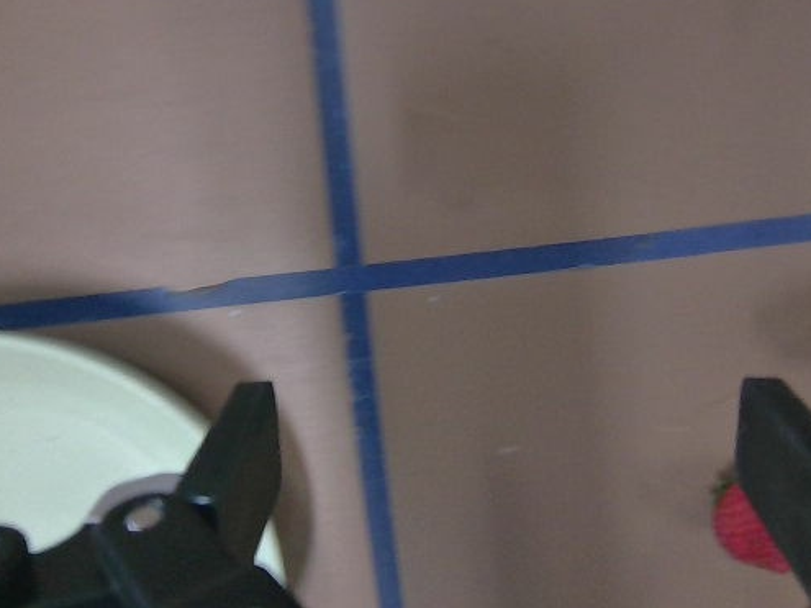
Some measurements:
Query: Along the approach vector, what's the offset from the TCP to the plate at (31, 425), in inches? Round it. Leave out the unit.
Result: 4
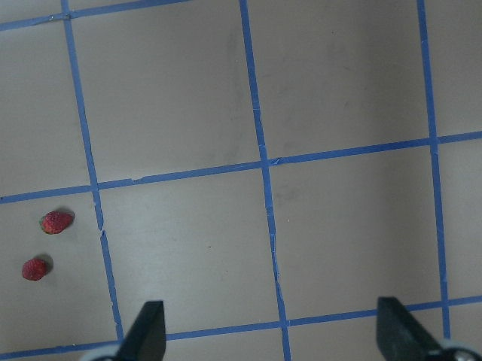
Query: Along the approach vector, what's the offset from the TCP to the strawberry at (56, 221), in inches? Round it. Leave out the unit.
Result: 12
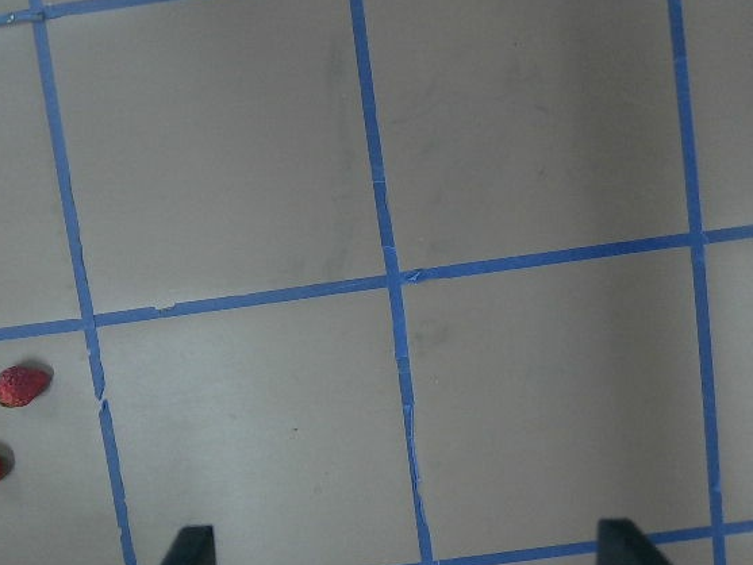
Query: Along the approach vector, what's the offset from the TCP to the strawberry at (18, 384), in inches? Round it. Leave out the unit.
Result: 12
